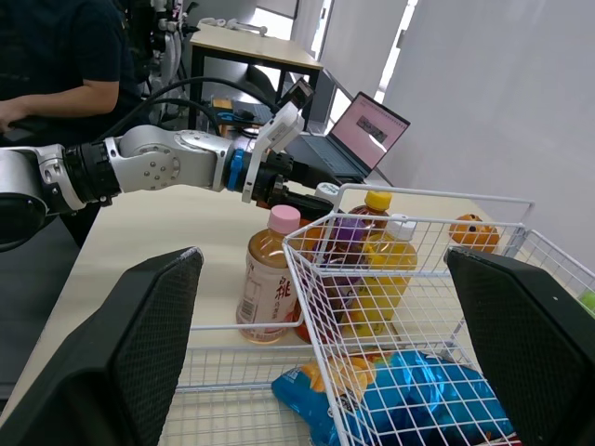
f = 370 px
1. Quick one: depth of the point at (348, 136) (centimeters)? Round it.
124 cm
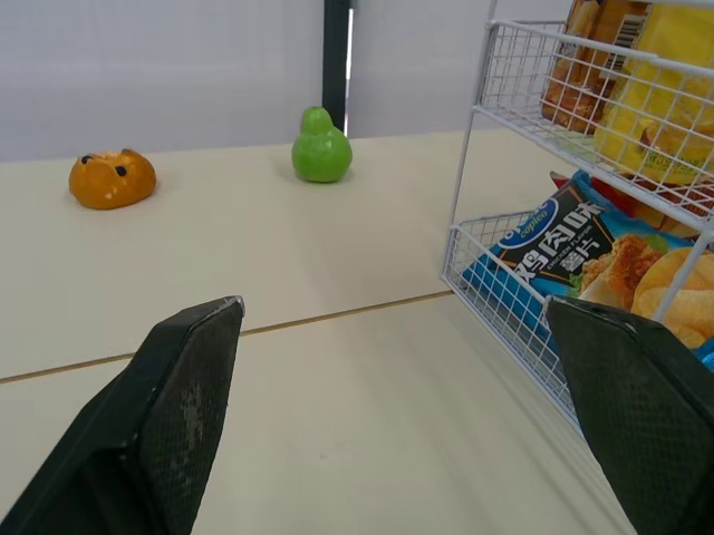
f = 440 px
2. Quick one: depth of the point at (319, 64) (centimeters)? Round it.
73 cm
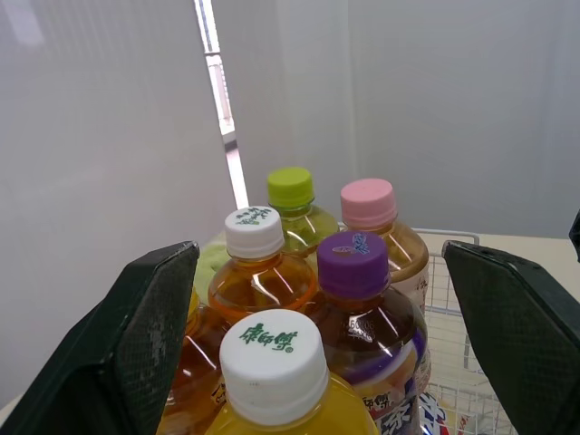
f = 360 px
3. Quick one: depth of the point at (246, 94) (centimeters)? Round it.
94 cm
